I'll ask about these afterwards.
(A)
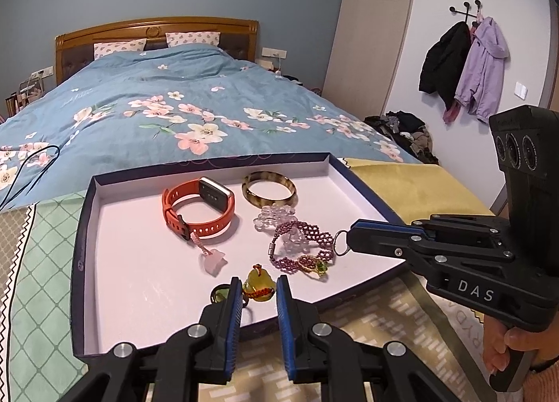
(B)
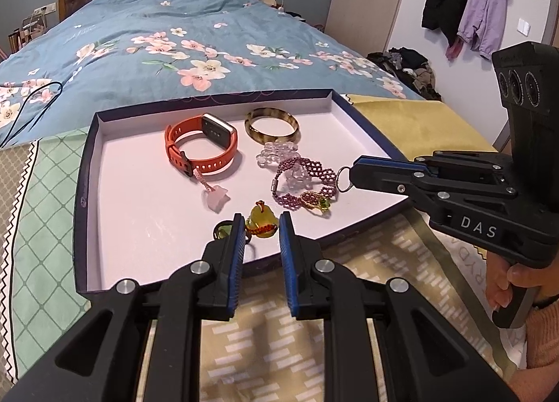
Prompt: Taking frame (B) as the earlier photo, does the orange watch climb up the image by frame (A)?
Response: no

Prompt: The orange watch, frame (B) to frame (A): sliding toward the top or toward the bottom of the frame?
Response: toward the bottom

